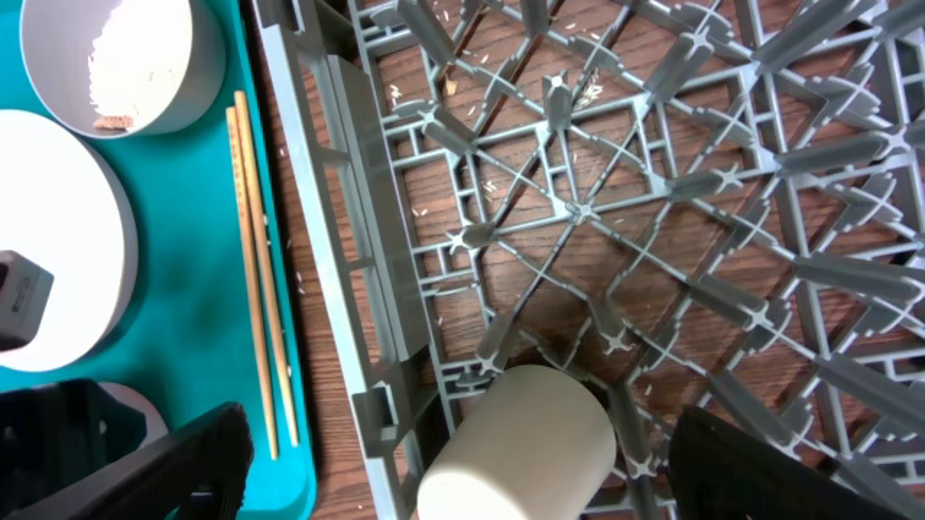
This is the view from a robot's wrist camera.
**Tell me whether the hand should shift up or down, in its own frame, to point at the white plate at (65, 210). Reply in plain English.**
It's down in the gripper's frame.

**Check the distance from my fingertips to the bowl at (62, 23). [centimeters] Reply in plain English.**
36.4cm away.

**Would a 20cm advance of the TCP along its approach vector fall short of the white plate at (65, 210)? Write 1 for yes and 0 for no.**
1

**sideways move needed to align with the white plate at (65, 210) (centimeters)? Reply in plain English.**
Maybe 29.2cm to the left.

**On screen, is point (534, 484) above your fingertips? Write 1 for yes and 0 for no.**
0.

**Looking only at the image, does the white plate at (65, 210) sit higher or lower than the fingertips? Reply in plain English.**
The white plate at (65, 210) is higher in the image.

